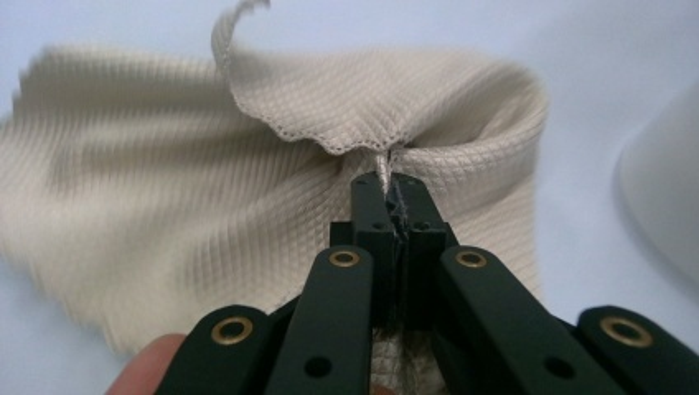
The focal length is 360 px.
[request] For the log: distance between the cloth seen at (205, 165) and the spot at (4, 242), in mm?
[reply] about 63 mm
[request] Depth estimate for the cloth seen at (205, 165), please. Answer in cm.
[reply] about 13.0 cm
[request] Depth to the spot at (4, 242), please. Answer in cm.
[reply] about 10.9 cm
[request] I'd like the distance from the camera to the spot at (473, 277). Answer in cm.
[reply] about 6.8 cm
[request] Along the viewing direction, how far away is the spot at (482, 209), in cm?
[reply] about 11.7 cm
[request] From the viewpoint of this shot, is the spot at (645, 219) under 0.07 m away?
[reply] no
